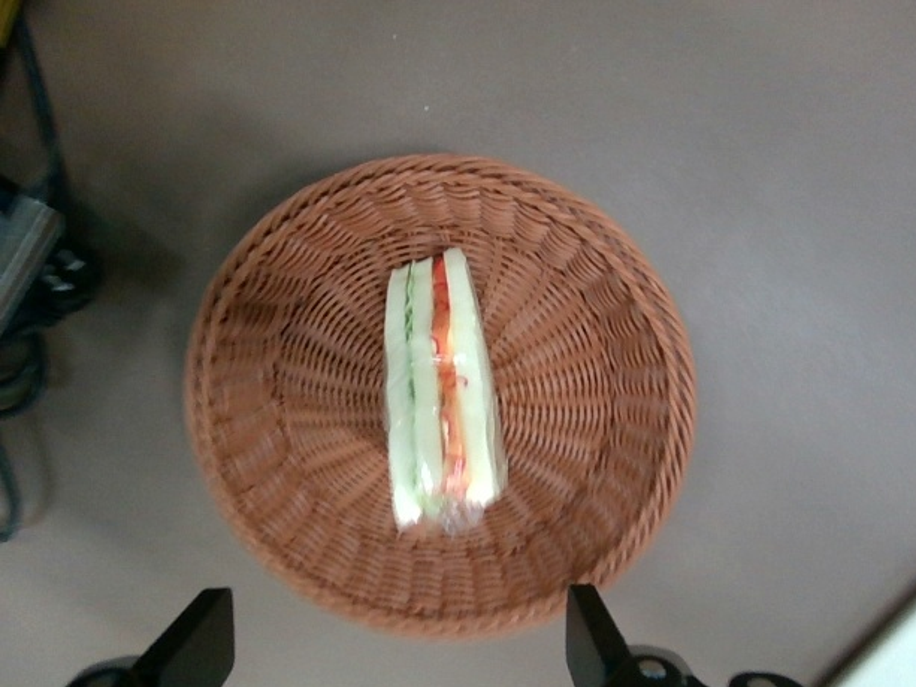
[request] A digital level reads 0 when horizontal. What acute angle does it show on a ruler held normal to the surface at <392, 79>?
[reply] 90 deg.
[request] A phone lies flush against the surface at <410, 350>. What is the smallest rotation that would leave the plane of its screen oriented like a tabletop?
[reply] 50 deg.
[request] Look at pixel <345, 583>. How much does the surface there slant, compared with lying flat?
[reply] 55 deg.
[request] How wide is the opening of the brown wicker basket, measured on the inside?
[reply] 0.272 m.
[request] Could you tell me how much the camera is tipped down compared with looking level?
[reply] 77 deg.
